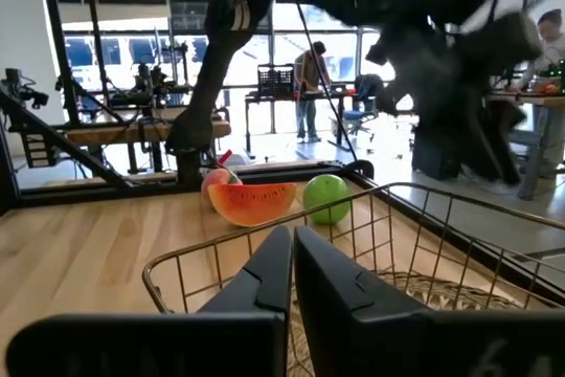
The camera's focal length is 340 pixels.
the basket at pixel (275, 74), width
[1] 0.24m [2] 0.44m

[2] 0.44m

Depth to the red slice at pixel (250, 204), please.
[1] 1.19m [2] 0.55m [3] 0.26m [4] 0.12m

[2] 0.55m

Camera distance of the basket at pixel (275, 74)?
[1] 2.42m [2] 4.31m

[2] 4.31m

